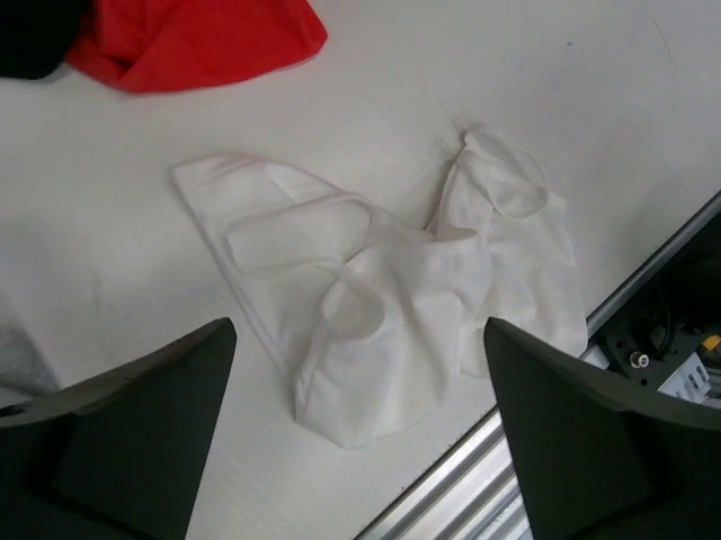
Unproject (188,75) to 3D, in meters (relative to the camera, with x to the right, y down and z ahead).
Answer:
(-0.105, -0.121, 0.263)

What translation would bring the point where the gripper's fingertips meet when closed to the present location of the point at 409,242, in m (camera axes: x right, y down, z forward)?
(0.029, -0.037, 0.111)

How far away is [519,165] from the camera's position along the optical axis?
333 millimetres

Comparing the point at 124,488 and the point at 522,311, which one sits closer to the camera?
the point at 124,488

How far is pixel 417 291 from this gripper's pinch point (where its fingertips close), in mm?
111

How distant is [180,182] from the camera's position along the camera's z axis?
26.7 cm

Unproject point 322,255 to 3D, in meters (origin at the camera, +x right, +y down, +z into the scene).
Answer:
(-0.027, -0.014, 0.294)

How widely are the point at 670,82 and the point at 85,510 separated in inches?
18.84

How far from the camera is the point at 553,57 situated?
1.123ft

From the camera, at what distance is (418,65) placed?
0.31 meters

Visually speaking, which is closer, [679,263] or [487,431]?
[487,431]

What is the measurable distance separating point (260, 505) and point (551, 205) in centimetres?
29.4

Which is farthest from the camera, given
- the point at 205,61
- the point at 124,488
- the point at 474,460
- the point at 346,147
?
the point at 474,460

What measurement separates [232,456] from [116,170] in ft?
0.62

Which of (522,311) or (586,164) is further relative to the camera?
(586,164)

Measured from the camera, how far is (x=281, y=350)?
0.29m

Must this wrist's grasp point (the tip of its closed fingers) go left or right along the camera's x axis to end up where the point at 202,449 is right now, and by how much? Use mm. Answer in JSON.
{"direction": "left", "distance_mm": 44}

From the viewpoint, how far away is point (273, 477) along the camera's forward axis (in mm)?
287

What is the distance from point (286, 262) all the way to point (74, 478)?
0.22 meters

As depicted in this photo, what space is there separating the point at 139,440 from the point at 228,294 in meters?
0.20

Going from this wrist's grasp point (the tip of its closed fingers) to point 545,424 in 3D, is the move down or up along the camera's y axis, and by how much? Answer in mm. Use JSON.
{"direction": "down", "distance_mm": 17}

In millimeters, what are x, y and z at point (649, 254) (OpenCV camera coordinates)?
(241, -19, 369)

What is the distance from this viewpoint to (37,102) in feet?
0.82

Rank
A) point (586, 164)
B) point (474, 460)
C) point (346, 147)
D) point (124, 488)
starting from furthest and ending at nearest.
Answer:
point (586, 164) → point (474, 460) → point (346, 147) → point (124, 488)

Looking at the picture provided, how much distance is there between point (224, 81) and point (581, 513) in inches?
11.15

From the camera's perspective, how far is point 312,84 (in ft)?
0.96

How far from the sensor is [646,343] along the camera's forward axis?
356 millimetres
